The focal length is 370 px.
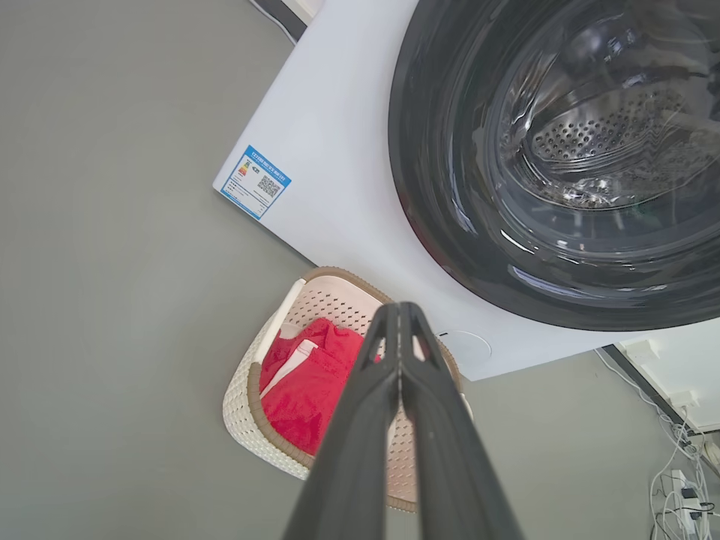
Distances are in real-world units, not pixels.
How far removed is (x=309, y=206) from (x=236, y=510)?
392mm

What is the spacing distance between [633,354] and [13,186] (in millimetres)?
1649

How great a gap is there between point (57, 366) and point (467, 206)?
0.48 metres

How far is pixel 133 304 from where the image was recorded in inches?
18.67

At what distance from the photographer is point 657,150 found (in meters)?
0.36

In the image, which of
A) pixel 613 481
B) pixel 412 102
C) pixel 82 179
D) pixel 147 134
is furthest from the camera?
pixel 613 481

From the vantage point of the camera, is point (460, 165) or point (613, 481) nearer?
point (460, 165)

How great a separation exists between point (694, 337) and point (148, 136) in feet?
5.09

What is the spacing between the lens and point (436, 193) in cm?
42.5

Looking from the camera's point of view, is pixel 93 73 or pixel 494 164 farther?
pixel 93 73

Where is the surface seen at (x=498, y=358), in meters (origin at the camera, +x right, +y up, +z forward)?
(0.257, -0.165, 0.663)

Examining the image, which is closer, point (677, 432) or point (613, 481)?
point (613, 481)

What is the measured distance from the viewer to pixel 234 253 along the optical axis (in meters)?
0.58

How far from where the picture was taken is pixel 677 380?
1.25 meters

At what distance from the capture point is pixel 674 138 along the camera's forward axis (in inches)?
13.58

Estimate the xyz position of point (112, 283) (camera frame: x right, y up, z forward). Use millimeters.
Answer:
(-299, -16, 470)

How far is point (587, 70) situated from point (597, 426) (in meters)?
1.07

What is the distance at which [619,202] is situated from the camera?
40.7 cm

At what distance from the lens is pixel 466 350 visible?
2.222 ft

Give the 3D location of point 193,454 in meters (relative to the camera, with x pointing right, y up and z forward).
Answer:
(-0.193, -0.215, 0.447)

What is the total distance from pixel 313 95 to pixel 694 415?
194.0 cm

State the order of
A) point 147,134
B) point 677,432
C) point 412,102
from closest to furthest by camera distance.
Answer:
point 412,102 < point 147,134 < point 677,432

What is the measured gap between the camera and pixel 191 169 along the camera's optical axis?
0.59 meters
